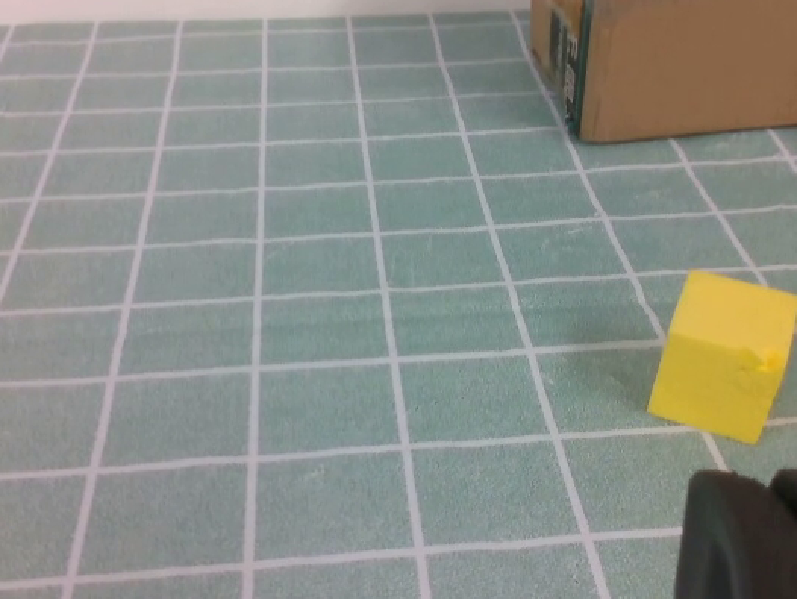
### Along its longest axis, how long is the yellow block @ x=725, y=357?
~49 mm

